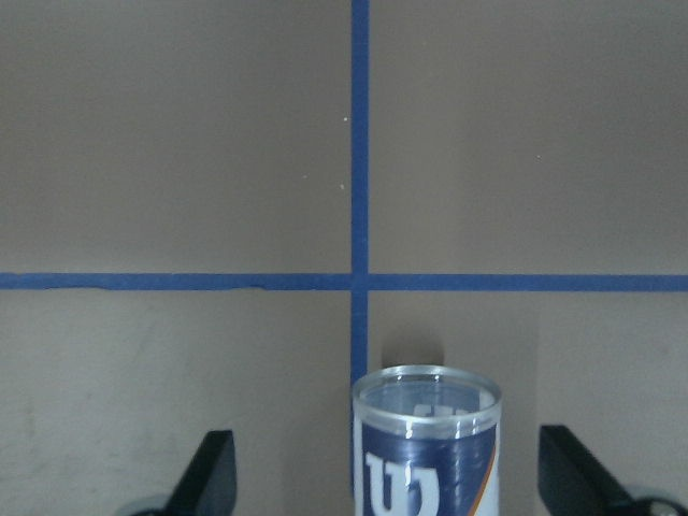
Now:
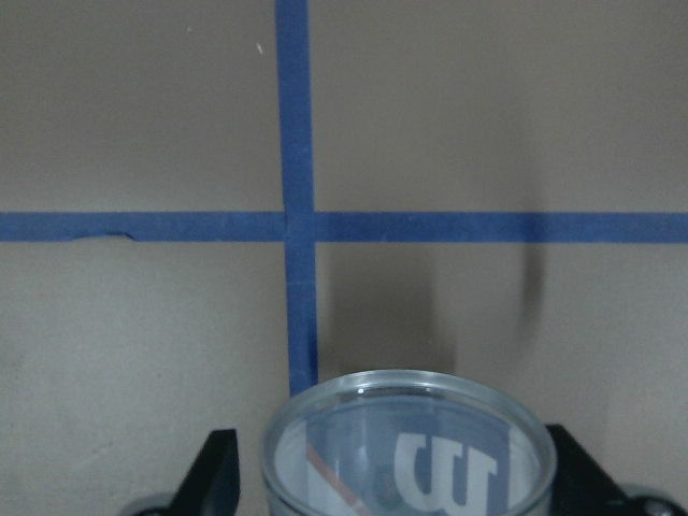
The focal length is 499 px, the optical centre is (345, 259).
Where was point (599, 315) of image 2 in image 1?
[527, 332]
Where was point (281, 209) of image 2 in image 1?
[349, 271]
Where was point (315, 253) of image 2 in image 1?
[367, 297]
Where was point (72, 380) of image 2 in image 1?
[221, 373]
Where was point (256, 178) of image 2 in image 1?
[336, 255]
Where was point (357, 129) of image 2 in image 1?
[392, 229]
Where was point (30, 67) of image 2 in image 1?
[213, 194]
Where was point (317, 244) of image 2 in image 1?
[369, 292]
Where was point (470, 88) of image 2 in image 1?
[452, 209]
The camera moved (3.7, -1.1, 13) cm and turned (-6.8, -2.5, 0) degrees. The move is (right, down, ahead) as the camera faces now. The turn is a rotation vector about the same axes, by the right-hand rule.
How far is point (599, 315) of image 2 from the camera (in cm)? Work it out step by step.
Same point in image 1: (527, 332)
Lens distortion: small
With the camera's turn undone = (527, 332) rotated by (6.8, 2.5, 0) degrees = (550, 273)
Parallax in x = 550 - 599 = -49 px
Pixels from centre = 550 - 345 = 205 px
Depth = (focal length * move right - pixels from centre * move ahead) / parallax = (499 * 3.7 - 205 * 13) / (-49) = (1846.3 - 2665) / (-49) = -818.7 / (-49) = 16.7 cm
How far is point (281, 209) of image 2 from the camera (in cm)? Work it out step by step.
Same point in image 1: (349, 271)
Lens distortion: small
With the camera's turn undone = (349, 271) rotated by (6.8, 2.5, 0) degrees = (371, 212)
Parallax in x = 371 - 281 = 90 px
Pixels from centre = 371 - 345 = 26 px
Depth = (focal length * move right - pixels from centre * move ahead) / parallax = (499 * 3.7 - 26 * 13) / 90 = (1846.3 - 338) / 90 = 1508.3 / 90 = 16.8 cm
